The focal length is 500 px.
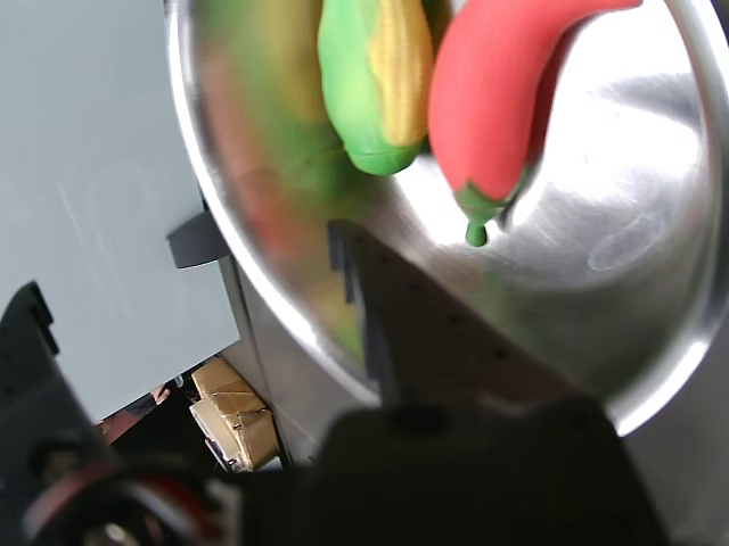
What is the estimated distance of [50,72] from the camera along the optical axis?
0.307 meters

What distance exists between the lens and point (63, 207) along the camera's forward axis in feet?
1.189

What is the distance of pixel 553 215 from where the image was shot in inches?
7.78

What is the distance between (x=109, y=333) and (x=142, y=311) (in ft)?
0.141

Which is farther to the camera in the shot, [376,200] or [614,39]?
[376,200]

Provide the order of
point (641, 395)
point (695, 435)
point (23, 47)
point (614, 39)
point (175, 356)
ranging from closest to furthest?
1. point (641, 395)
2. point (614, 39)
3. point (695, 435)
4. point (23, 47)
5. point (175, 356)

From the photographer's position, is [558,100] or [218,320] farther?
[218,320]

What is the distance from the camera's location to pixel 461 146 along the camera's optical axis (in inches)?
6.81

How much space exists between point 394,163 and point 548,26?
0.325 feet

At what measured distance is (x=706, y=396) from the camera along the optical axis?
0.565 feet

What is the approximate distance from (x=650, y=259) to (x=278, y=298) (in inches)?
6.32

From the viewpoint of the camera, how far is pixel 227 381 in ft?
2.149

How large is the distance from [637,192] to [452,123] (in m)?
0.077

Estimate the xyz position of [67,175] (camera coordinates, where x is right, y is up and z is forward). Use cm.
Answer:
(-24.5, 8.7, 35.5)

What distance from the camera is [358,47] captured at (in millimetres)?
183

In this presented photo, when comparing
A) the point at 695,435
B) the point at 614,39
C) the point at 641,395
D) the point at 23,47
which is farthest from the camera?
the point at 23,47

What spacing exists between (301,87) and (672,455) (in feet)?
0.905

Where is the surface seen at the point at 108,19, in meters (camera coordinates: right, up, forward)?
(-0.208, 0.219, 0.324)

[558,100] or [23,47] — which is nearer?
[558,100]

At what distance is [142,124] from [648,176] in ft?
1.285

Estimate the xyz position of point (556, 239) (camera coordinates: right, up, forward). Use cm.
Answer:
(8.9, 1.6, 20.0)

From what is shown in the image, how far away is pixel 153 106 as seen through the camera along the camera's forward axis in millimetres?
388

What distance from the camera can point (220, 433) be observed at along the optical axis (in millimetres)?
647
